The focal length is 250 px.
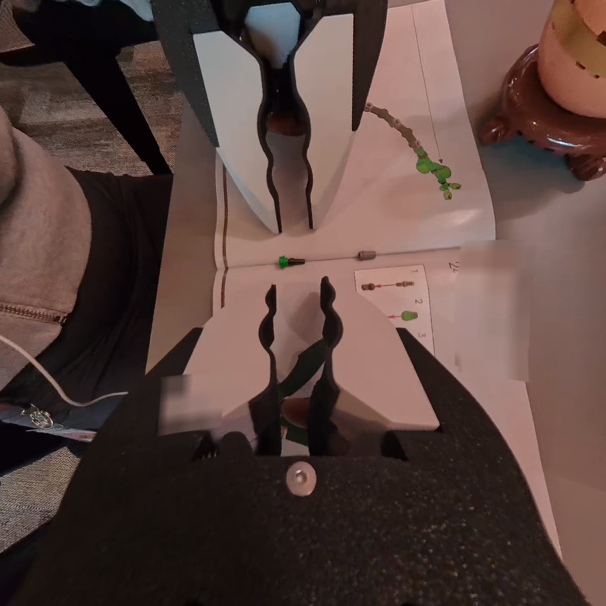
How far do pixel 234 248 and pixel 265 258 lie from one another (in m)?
0.023

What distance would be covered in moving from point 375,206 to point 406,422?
142mm

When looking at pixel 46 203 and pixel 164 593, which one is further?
pixel 46 203

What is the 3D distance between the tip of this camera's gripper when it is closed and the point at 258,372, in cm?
7.5

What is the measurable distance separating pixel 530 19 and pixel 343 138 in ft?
0.638

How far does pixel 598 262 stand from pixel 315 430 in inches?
7.55

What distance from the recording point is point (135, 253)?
0.304m

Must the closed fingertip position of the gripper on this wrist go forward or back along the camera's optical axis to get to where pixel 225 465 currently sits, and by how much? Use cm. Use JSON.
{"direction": "back", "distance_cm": 9.2}

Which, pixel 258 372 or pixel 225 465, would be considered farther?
pixel 258 372

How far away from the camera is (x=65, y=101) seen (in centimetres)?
117.8

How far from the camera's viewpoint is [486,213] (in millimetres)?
159

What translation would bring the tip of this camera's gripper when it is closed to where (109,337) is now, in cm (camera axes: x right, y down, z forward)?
(-21.2, 4.9, 13.8)

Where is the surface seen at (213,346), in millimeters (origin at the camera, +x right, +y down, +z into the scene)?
(-30, 15, 85)

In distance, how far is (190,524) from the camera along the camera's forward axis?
4.3 centimetres

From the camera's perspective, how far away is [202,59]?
111 mm

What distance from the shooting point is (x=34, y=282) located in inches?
8.26

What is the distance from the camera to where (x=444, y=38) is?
0.186m

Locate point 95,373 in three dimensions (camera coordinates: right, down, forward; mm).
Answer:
(-224, 76, 275)

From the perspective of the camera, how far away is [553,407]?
13.8 cm

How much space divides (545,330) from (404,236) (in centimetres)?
9.5

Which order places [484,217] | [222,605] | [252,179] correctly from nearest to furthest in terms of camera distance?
[222,605] → [252,179] → [484,217]

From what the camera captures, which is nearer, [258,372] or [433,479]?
[433,479]

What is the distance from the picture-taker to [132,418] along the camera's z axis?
6.4cm

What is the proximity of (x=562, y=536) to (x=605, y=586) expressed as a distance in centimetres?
2.5

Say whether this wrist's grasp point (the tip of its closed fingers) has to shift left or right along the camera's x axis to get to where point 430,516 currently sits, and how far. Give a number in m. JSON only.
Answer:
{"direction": "right", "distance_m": 0.024}

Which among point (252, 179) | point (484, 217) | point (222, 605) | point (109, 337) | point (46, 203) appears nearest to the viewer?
point (222, 605)

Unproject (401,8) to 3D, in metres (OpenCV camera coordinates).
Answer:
(0.075, -0.226, 0.195)
